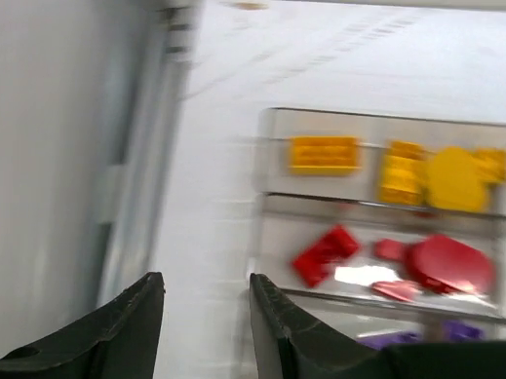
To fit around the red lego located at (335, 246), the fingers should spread 3 centimeters.
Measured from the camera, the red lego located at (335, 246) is 34 centimeters away.
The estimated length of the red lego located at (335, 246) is 6 centimeters.
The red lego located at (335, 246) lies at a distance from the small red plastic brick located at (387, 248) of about 5 centimeters.
